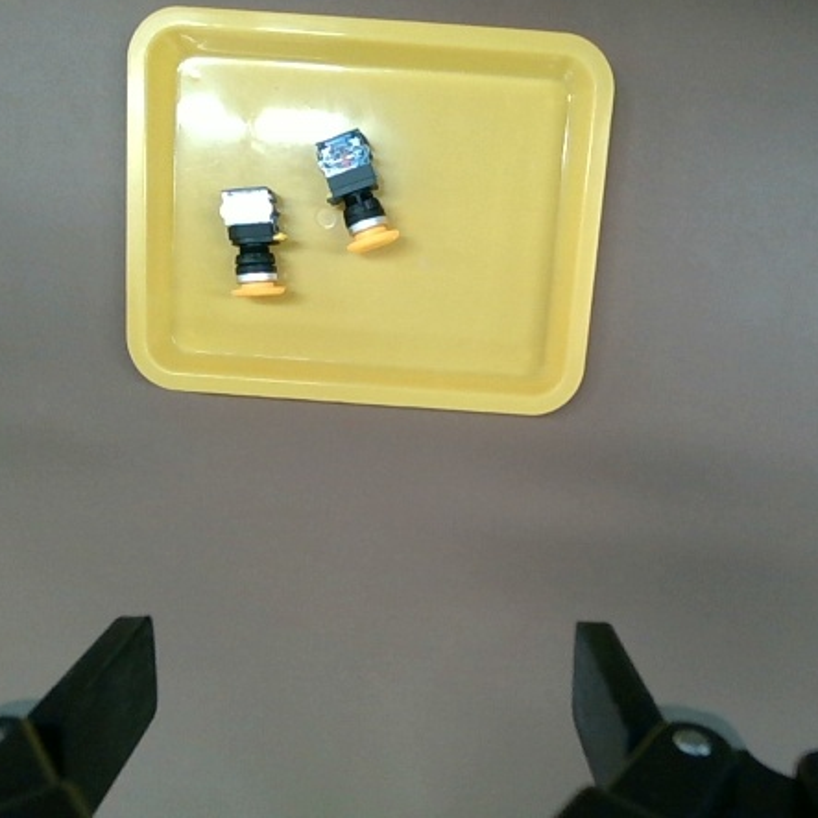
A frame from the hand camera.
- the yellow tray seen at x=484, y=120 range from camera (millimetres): 516
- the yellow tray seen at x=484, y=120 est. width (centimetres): 33.5
